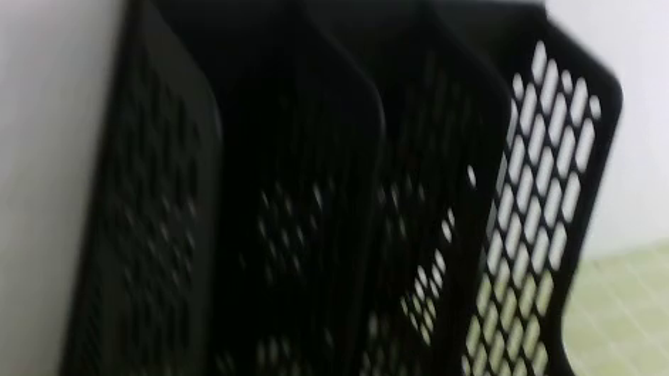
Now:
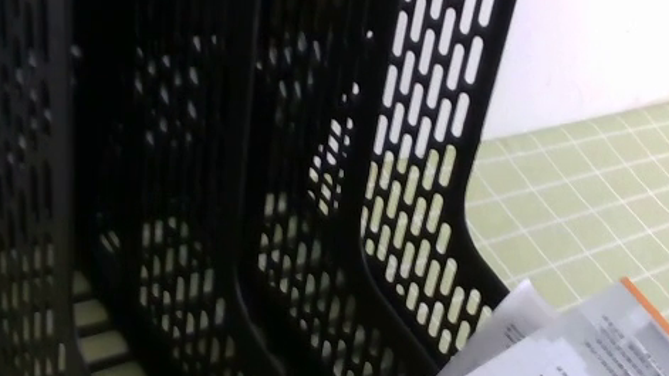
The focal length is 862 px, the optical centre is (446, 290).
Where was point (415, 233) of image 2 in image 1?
[511, 355]
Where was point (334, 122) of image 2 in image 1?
[438, 253]
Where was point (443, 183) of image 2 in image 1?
[540, 309]
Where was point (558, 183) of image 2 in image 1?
[648, 301]
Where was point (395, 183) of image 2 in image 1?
[492, 306]
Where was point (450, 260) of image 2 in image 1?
out of view
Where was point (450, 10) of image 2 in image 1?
[544, 145]
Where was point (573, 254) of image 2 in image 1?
[666, 372]
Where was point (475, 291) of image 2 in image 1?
out of view
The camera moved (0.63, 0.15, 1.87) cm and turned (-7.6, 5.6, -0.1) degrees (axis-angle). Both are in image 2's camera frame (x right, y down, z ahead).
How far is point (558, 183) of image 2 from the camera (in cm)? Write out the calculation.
In image 1: (648, 301)
Lens distortion: small
With the camera's turn undone = (648, 301) rotated by (7.6, -5.6, 0.1) degrees = (562, 187)
Disparity in x = 562 - 558 = 4 px, too small to triangulate
Depth by eye: about 84.9 cm
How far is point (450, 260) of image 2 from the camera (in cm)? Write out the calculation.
In image 1: out of view, so can't triangulate
Depth by eye: about 53.7 cm
